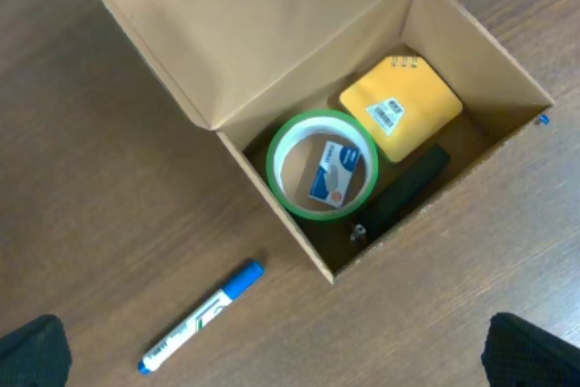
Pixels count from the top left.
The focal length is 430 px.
<question>Checking alignment with the green tape roll located at (326,122): does the arm go left or right?</question>
<answer>right</answer>
<question>How far apart sideways are the gripper tips and the blue-capped marker located at (247,276), and in what direction in m? Just the number. Positive means left.</question>
<answer>0.030</answer>
